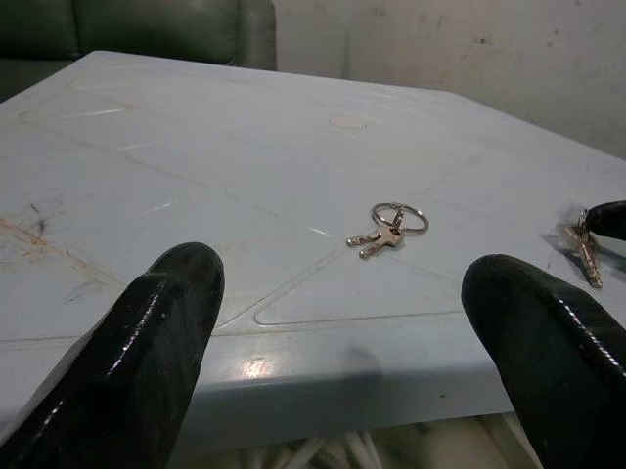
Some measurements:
Range to the ringed keys at (387, 225)?
a. 43.0cm
b. 27.6cm
-> b
Report the depth value at pixel (474, 302).
a. 9.7cm
b. 4.9cm
-> a
So how far away from us is pixel (160, 182) in this picture?
a. 20.2cm
b. 13.8cm
c. 29.4cm
-> c
